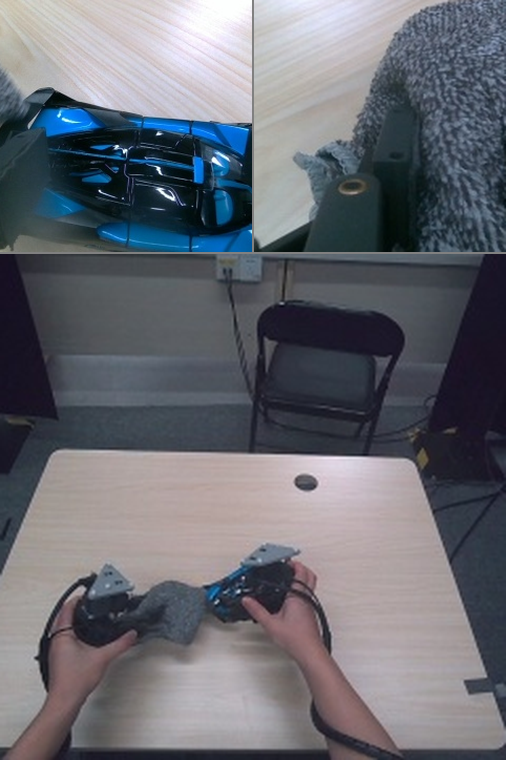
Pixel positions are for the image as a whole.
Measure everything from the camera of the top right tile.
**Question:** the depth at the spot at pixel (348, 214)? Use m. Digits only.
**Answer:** 0.064

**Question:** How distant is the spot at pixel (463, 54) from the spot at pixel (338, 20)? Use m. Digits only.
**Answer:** 0.139

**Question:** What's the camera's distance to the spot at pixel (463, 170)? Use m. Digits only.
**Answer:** 0.077

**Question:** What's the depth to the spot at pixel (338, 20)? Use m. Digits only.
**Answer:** 0.214

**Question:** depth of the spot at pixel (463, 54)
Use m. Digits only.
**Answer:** 0.091

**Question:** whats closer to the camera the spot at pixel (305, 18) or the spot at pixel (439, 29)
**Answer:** spot at pixel (439, 29)

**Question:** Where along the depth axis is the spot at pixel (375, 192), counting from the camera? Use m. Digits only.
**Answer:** 0.068

